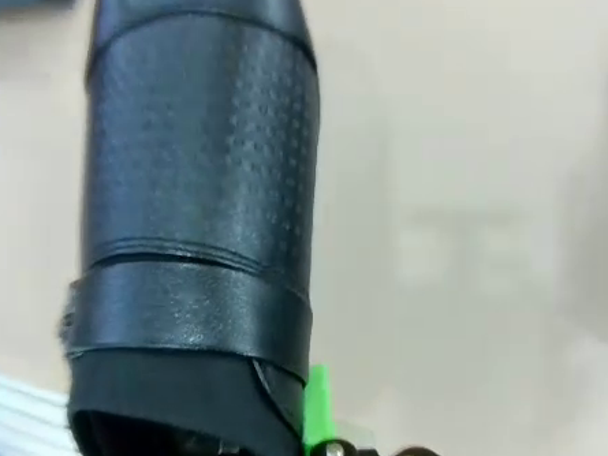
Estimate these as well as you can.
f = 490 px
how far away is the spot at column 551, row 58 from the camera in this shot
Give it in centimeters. 36.3
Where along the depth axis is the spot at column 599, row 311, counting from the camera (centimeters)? 35.6
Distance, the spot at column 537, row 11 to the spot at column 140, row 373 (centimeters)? 41.4
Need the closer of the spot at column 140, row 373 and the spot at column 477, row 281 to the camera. spot at column 140, row 373
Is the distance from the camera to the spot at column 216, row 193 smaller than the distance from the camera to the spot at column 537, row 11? yes
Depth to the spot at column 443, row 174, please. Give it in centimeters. 37.1
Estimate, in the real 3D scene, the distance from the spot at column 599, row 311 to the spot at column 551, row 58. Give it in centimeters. 21.3
